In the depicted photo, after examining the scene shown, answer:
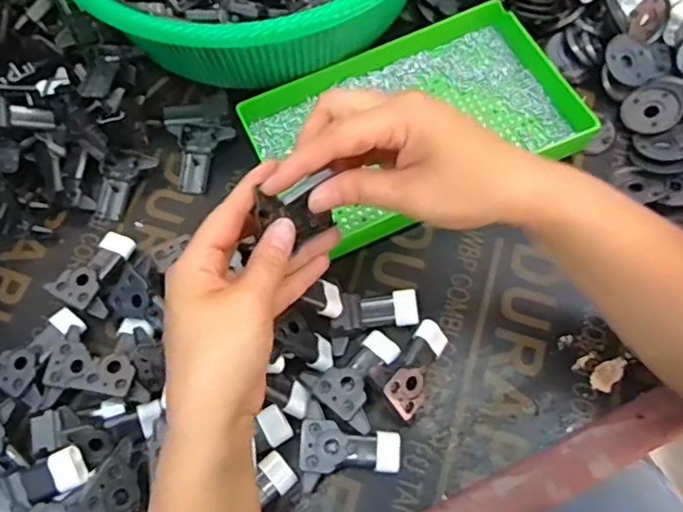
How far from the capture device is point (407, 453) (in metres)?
0.401

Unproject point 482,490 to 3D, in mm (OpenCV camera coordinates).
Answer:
(91, 151, 383)

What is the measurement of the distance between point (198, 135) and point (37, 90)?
5.11 inches

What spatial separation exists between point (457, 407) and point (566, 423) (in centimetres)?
7.3

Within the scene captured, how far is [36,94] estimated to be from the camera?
0.462 meters

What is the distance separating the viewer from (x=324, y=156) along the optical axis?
0.980 ft

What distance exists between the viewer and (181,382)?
27.7cm

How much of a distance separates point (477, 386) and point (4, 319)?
0.364m

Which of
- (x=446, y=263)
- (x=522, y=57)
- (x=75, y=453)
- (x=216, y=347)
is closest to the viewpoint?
(x=216, y=347)

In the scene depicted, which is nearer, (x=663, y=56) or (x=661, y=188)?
(x=661, y=188)

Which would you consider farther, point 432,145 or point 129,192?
point 129,192

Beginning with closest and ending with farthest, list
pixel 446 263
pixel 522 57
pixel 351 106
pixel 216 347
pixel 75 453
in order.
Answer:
pixel 216 347 → pixel 351 106 → pixel 75 453 → pixel 446 263 → pixel 522 57

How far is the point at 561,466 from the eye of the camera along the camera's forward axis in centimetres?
38.9

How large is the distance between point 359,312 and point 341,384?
2.10 inches

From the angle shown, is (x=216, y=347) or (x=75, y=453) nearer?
(x=216, y=347)

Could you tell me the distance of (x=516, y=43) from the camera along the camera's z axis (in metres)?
0.500

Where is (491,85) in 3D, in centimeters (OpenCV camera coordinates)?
(12.6, -14.5, 50.2)

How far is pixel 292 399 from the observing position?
401mm

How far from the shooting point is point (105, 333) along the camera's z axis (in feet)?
1.440

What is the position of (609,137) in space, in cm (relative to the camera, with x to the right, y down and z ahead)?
(21.8, -9.7, 48.8)

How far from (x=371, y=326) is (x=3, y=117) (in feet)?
1.086

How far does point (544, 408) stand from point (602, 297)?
0.113 metres

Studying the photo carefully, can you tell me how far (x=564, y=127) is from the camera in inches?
18.91
